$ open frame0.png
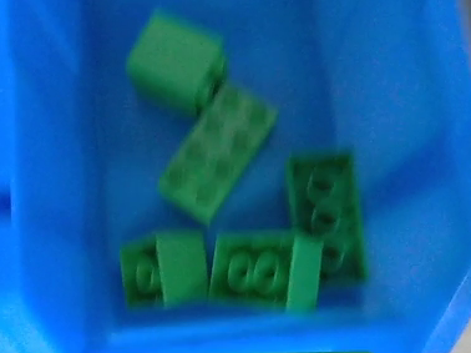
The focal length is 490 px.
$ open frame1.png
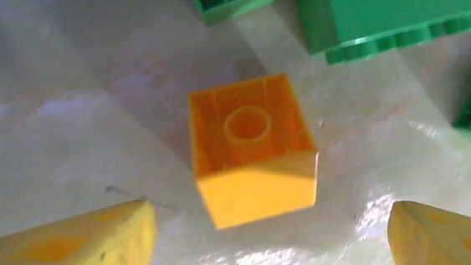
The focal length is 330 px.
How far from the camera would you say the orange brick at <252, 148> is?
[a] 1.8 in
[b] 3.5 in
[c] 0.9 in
b
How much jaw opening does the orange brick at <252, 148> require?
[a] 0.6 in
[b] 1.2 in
b
